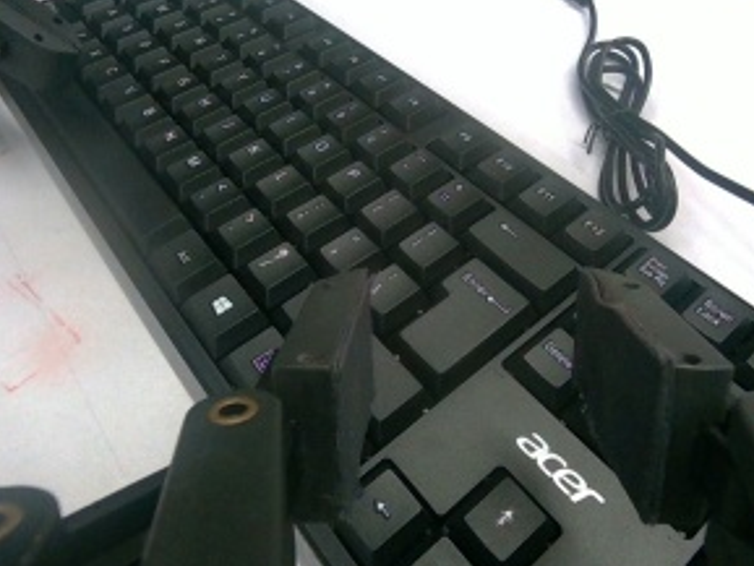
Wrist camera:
How wide is the Shift key at (457, 335) from the gripper's point of view (cm)?
Answer: 2.0 centimeters
Estimate depth: the Shift key at (457, 335). (Unit: cm)
Answer: 14.9 centimeters
